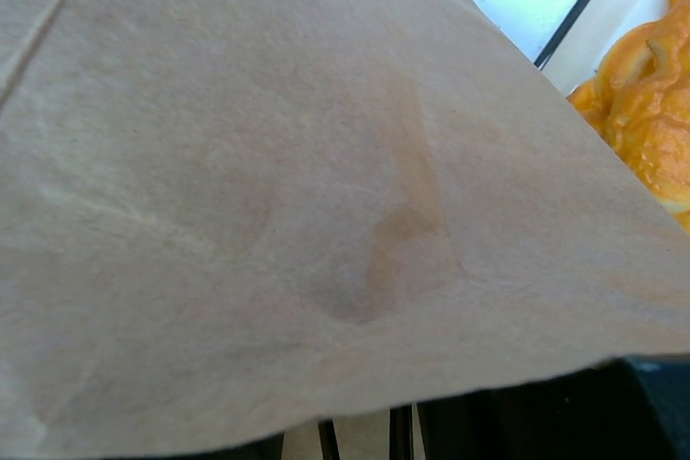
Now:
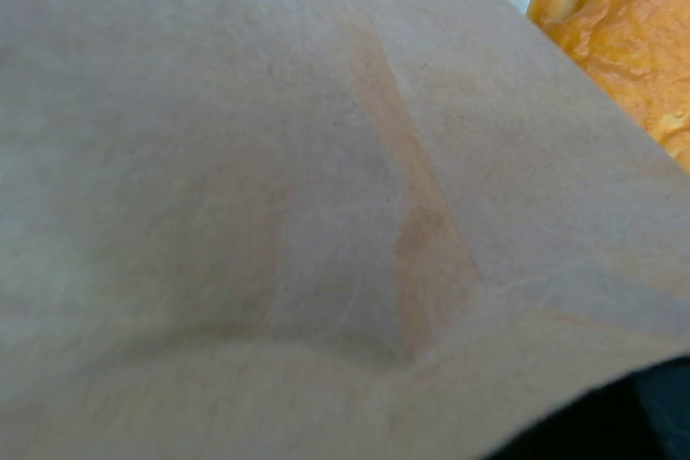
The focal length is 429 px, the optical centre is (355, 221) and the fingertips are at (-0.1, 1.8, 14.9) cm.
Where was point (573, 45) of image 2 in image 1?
[646, 103]
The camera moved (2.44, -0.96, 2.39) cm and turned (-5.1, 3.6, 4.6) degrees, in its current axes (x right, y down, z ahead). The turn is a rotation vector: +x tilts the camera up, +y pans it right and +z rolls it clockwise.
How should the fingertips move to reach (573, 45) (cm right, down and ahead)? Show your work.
Match in image 1: (646, 103)
Lens distortion: small
Without the rotation = (646, 103) rotated by (5.1, -3.6, -4.6) degrees = (605, 44)
Parallax in x = 605 − 573 = 32 px
Pixels from centre = 605 − 355 = 250 px
Depth = (focal length × move right − pixels from centre × move ahead) ÷ parallax = (429 × 2.44 − 250 × 2.39) ÷ 32 = (1046.76 − 597.5) ÷ 32 = 449.26 ÷ 32 = 14.0 cm
Right of the camera ≈ 7.2 cm
Down from the camera ≈ -5.9 cm
From the fingertips = (right, down, depth) − fingertips = (7.2, -5.9, 14.0) − (-0.1, 1.8, 14.9) = (7.3, -7.7, -0.9) cm
Between the fingers? no
